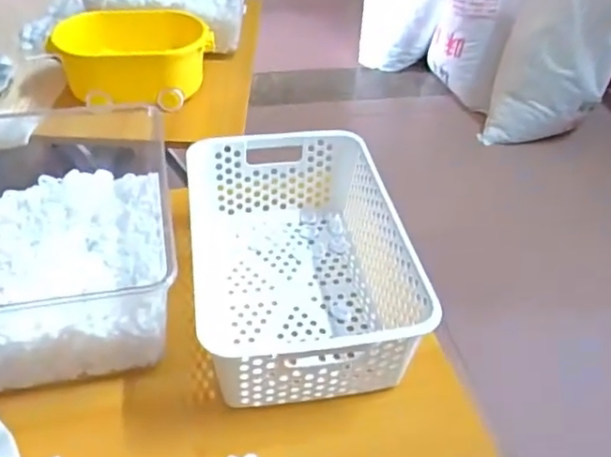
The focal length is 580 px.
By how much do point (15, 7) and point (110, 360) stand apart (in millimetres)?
993

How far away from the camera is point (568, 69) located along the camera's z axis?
63.95 inches

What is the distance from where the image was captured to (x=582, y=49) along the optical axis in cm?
158.8

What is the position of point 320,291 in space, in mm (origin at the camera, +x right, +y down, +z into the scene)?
(17, 70, 654)

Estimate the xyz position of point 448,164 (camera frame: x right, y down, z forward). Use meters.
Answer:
(0.492, -0.221, 2.021)

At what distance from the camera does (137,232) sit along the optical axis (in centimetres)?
62.1

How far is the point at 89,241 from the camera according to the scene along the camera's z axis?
61.6 centimetres

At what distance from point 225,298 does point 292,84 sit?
1.517 metres

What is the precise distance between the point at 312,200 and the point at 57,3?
846 millimetres

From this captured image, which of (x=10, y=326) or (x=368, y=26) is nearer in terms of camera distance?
(x=10, y=326)

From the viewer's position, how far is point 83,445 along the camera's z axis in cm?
51.4

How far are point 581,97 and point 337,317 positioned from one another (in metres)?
1.346

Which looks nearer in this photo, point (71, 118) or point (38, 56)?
point (71, 118)

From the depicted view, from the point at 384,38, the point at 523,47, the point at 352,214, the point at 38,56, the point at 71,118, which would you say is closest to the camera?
the point at 352,214

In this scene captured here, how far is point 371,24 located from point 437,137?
48.4 centimetres

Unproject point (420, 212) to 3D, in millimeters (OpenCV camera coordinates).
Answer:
(418, -58, 2119)

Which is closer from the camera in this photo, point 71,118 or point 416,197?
point 71,118

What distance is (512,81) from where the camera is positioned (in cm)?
179.7

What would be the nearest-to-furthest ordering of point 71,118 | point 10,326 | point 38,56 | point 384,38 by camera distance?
1. point 10,326
2. point 71,118
3. point 38,56
4. point 384,38

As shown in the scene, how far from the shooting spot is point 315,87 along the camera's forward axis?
204.5cm

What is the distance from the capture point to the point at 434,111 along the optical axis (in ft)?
6.480

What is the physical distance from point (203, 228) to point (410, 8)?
151.6 centimetres

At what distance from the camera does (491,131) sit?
5.838 feet
